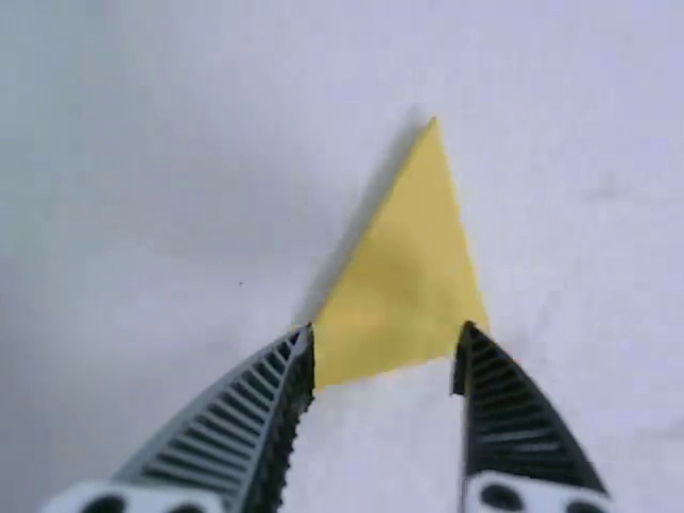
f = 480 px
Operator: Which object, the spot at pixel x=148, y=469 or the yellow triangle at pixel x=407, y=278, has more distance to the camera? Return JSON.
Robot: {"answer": "yellow triangle at pixel x=407, y=278"}
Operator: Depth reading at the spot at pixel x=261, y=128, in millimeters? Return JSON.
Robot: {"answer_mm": 144}
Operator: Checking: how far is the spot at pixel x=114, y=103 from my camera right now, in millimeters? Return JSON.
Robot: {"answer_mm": 146}
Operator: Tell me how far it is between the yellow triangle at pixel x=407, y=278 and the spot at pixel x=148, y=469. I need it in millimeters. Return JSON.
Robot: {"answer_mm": 88}
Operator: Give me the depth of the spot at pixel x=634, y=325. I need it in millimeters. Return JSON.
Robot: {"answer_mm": 146}
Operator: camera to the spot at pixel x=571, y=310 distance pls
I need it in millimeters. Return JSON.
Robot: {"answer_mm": 146}
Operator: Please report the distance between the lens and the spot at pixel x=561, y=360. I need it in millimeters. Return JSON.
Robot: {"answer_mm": 149}
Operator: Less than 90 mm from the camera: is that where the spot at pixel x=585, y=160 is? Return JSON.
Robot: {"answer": false}
